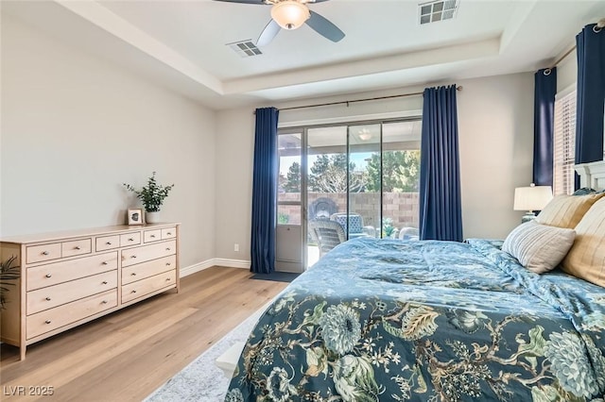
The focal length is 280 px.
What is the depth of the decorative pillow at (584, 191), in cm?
199.0
